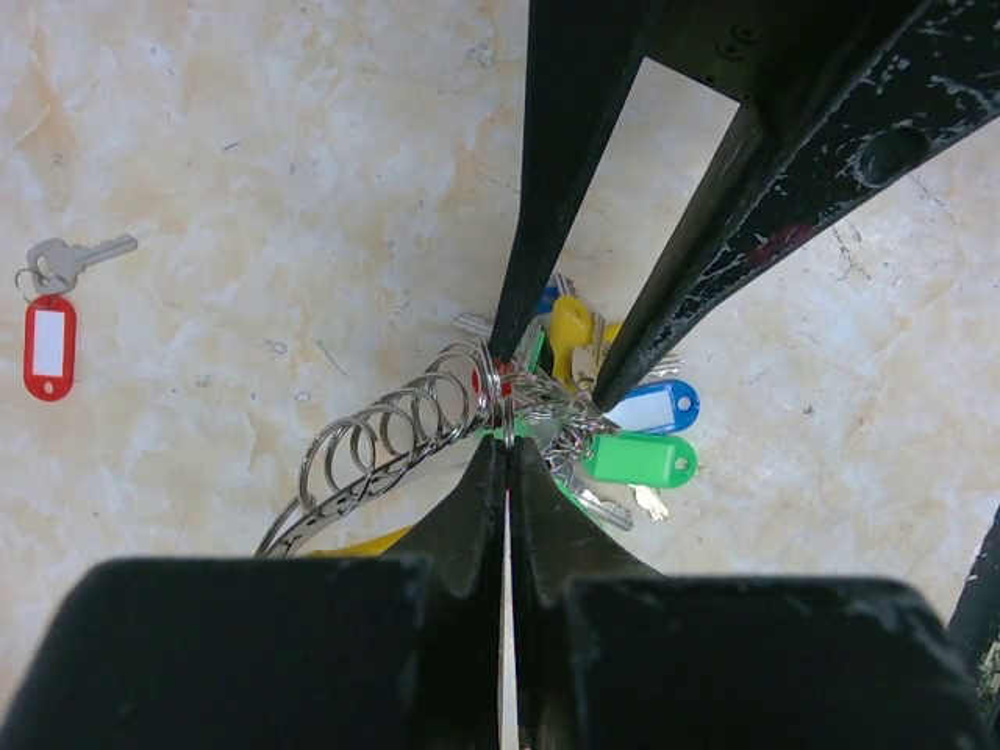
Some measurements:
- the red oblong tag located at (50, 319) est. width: 2.2 centimetres
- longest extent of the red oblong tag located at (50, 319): 4.8 centimetres
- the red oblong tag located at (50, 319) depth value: 27.6 centimetres
